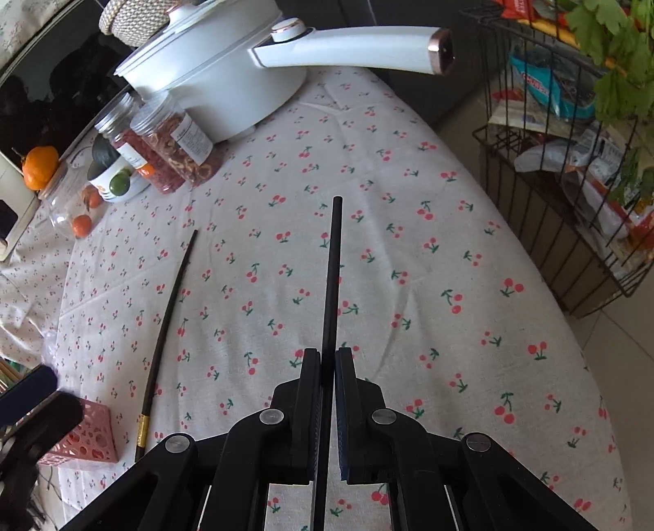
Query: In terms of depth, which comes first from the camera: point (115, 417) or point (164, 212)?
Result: Point (115, 417).
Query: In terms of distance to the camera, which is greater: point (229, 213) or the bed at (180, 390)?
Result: Not in view.
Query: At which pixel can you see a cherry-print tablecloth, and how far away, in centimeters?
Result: (429, 286), 19.6 cm
